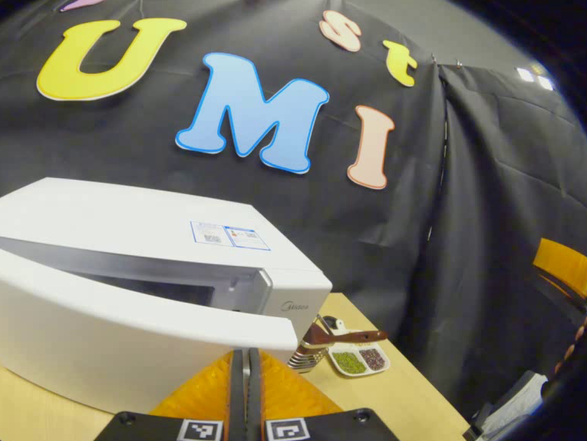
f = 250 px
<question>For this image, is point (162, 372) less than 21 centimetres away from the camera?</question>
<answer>yes</answer>
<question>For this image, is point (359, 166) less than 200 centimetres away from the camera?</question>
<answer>yes</answer>
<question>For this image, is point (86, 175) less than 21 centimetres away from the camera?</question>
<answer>no</answer>
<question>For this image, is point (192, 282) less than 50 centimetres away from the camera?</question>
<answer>yes</answer>
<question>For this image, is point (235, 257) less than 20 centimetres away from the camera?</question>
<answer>no</answer>
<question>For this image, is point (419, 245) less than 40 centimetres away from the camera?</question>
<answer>no</answer>
